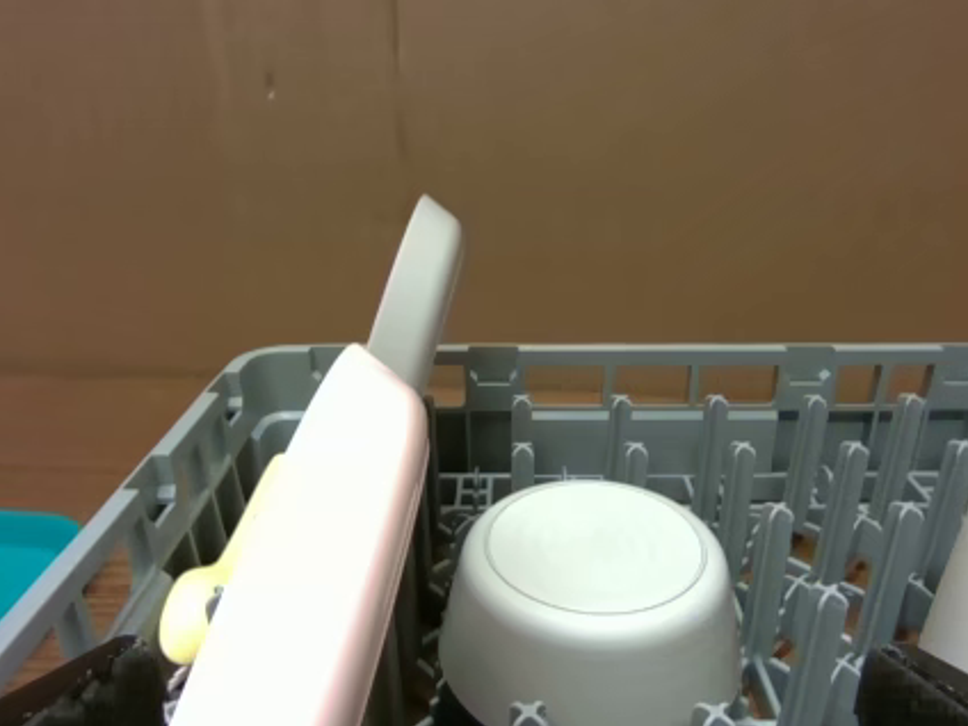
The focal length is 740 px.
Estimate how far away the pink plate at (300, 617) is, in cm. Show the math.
Physical size ≈ 2.5 cm
Edges: (231, 577), (384, 636)
Size in the image = √((384 - 231)² + (636 - 577)²) = 164 px
Distance from the camera = focal length · physical size / size in the image = 740 · 2.5 / 164 = 11.3 cm
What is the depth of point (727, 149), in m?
0.550
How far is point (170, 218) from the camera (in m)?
0.615
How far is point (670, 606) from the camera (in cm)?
24.5
